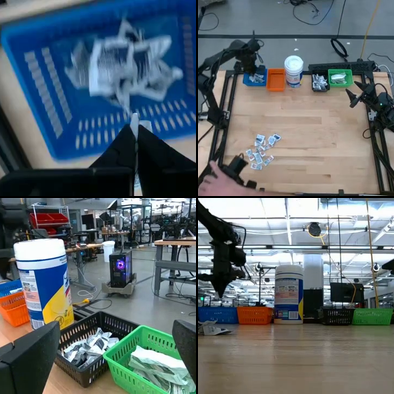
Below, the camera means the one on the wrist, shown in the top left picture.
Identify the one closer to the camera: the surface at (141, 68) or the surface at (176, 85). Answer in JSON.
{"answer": "surface at (141, 68)"}

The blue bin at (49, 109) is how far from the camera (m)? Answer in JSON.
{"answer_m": 0.154}

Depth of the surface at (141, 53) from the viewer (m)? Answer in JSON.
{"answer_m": 0.144}

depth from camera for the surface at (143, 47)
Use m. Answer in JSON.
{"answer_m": 0.136}

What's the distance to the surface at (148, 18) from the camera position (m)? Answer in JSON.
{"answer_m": 0.153}

